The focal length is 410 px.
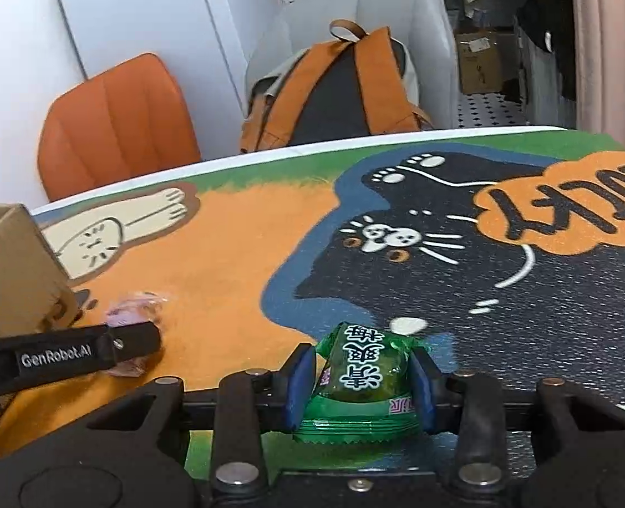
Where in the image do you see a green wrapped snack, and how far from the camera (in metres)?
(362, 377), 0.126 metres

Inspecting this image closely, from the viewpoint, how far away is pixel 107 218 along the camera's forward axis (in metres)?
0.44

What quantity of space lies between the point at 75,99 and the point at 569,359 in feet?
4.12

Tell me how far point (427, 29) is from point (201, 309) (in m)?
0.61

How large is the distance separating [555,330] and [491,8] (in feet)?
10.22

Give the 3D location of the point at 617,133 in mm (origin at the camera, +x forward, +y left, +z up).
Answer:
(1185, -1116, 456)

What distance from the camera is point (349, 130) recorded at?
633 millimetres

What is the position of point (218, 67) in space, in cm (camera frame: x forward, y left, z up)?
(100.6, 26.0, 49.1)

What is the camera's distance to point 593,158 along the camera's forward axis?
10.73 inches

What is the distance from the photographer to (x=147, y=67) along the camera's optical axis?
962mm

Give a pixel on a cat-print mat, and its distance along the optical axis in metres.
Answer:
[514, 278], 0.203 metres

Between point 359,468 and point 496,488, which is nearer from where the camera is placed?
point 496,488

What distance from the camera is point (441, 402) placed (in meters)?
0.09

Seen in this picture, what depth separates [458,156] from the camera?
32.7 centimetres

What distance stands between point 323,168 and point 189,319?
19.1 centimetres

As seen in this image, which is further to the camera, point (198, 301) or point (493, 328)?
point (198, 301)

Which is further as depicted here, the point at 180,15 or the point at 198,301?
the point at 180,15

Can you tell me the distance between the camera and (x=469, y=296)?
0.20 meters

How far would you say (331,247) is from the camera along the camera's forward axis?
0.27m
